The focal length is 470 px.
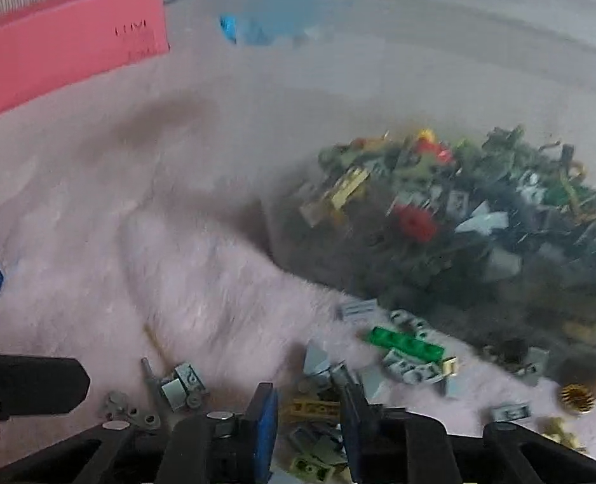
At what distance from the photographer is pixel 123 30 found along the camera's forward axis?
0.469m

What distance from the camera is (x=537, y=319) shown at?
0.164m

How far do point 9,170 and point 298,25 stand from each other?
0.292m

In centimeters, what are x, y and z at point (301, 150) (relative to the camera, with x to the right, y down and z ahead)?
(0.1, -3.6, 18.6)

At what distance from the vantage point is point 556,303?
15.6 centimetres

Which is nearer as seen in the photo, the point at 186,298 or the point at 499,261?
the point at 499,261

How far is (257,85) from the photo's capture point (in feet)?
0.583

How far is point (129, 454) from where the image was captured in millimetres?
77

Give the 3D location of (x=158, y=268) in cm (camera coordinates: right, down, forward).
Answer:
(-7.0, 1.3, 23.2)

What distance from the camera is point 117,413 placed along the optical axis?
169 millimetres

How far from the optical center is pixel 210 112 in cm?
37.0

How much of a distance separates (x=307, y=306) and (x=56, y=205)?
18.3cm

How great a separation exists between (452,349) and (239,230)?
12.7 cm

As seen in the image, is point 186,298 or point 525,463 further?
point 186,298

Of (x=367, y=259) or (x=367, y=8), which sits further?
(x=367, y=259)

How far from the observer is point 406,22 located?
0.119m

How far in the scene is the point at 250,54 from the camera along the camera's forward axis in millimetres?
170

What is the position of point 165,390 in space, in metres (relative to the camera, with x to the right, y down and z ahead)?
(-0.052, 0.057, 0.174)

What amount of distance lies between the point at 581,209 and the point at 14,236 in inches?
11.47

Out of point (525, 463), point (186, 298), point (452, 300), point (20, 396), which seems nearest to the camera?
point (525, 463)

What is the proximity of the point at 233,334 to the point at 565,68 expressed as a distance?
0.534 feet

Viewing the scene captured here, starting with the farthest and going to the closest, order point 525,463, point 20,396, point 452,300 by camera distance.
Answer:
1. point 452,300
2. point 20,396
3. point 525,463
